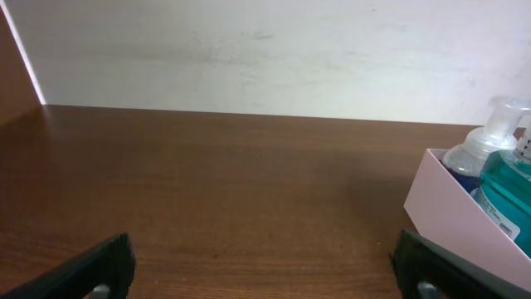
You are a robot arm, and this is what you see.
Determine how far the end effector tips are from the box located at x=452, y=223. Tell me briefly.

Straight-line range from the fingertips to the box: 25.9 cm.

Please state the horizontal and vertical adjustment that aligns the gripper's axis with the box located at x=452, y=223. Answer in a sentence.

The sideways and vertical offset from the gripper's axis to the box located at x=452, y=223 is 18.8 cm right and 11.2 cm down.

